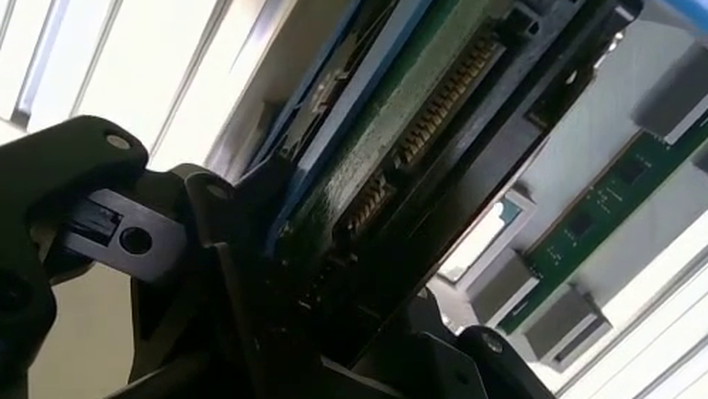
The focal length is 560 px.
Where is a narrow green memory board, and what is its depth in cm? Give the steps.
Pixel: (650, 161)
Edge pixels: (596, 182), (629, 215)
Size in the image = sqrt((629 - 596)^2 + (215 - 182)^2) = 47 px
Actual size: about 2.1 cm
Depth = focal length * actual size / size in the image = 560 * 2.1 / 47 = 25.0 cm
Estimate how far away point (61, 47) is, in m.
0.256
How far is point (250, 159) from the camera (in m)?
0.270
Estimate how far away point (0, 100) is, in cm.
27.1
